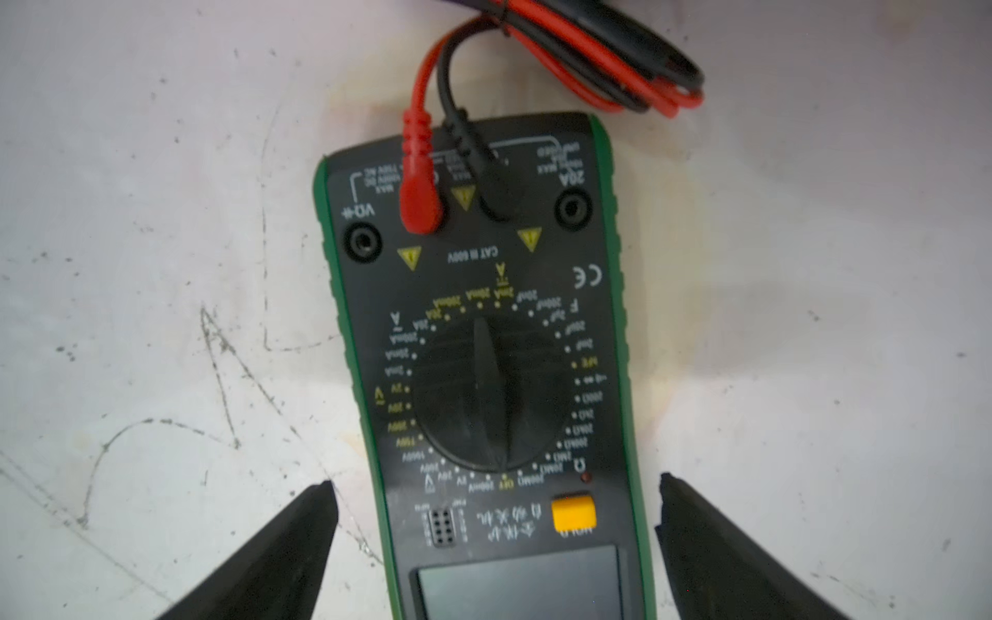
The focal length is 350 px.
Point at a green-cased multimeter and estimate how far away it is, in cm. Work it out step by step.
Position in the image: (483, 319)
Opposite edges: (354, 389), (626, 362)
Span in the image = √((626 - 354)² + (389 - 362)²) = 273 px
Real span ≈ 7.7 cm
Distance = focal length · real span / span in the image = 350 · 7.7 / 273 = 9.9 cm
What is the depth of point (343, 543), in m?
0.14
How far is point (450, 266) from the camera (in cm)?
9.2
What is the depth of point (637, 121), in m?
0.11
